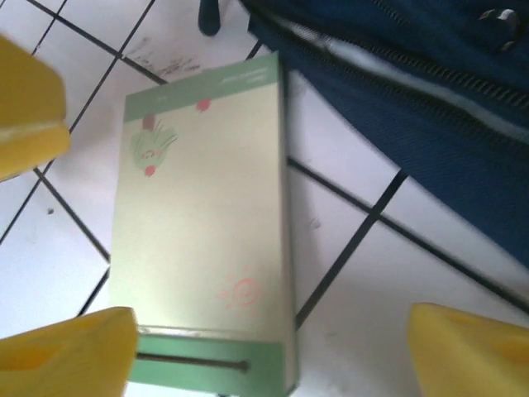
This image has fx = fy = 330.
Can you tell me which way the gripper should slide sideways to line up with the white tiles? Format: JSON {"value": "right"}
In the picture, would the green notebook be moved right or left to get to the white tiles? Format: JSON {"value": "right"}
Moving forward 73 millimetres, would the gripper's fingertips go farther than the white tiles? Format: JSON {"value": true}
